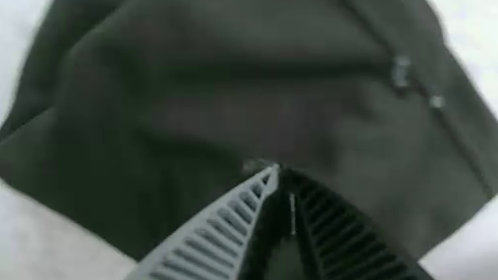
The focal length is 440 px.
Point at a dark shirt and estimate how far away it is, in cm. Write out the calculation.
Position in the image: (240, 39)
Endpoints: (27, 59), (455, 59)
Size in the image = 455 - 27 = 428 px
Real size ≈ 17.8 cm
Depth = focal length · real size / size in the image = 440 · 17.8 / 428 = 18.3 cm
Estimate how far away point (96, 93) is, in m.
0.180
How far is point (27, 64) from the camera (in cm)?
18.8
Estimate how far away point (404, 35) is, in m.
0.173
